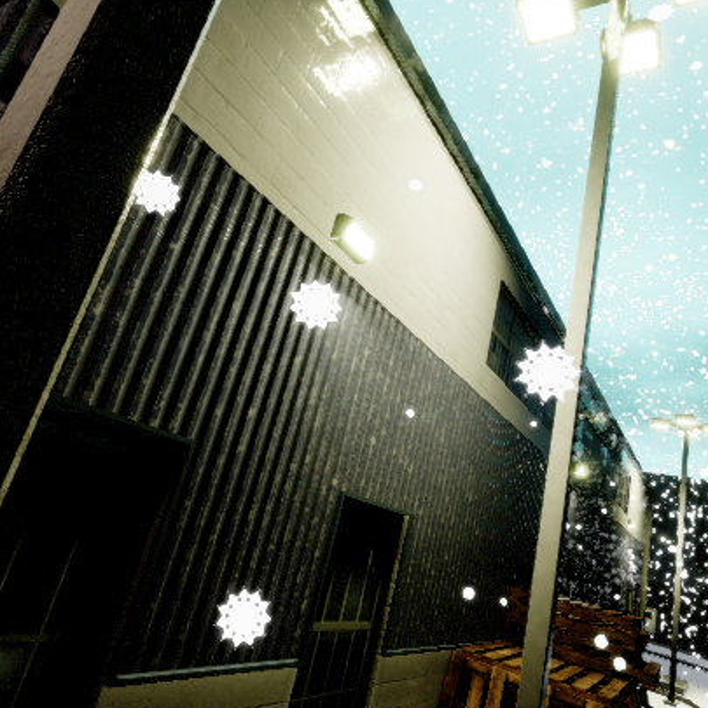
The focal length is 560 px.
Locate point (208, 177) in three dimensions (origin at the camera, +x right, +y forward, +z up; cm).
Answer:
(-103, 401, 126)

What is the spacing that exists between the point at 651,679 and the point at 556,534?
219 inches

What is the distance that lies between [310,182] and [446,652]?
6.45 meters

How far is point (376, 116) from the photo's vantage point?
5.75m

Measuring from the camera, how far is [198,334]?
4.00 m

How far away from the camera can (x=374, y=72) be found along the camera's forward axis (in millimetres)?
5689

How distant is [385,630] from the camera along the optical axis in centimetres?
630

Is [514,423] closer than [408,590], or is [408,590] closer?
[408,590]

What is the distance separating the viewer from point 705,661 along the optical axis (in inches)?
1488

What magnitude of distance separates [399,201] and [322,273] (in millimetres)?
1649

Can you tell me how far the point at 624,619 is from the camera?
341 inches

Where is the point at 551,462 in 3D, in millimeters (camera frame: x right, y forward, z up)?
(1762, 4916, -959)

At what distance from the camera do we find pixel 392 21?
5664 mm

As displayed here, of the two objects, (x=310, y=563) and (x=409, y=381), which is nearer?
(x=310, y=563)

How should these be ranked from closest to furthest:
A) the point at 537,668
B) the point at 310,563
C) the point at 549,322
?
1. the point at 537,668
2. the point at 310,563
3. the point at 549,322

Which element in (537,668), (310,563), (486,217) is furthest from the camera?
(486,217)

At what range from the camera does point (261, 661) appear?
4674 millimetres

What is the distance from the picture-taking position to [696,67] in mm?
4861

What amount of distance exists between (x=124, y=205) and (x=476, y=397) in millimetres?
7364

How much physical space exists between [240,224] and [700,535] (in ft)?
212

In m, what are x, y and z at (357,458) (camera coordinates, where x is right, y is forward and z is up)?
(0.05, 5.71, -1.06)

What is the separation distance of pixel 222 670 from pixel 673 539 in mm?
64330

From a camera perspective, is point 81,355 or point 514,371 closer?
point 81,355
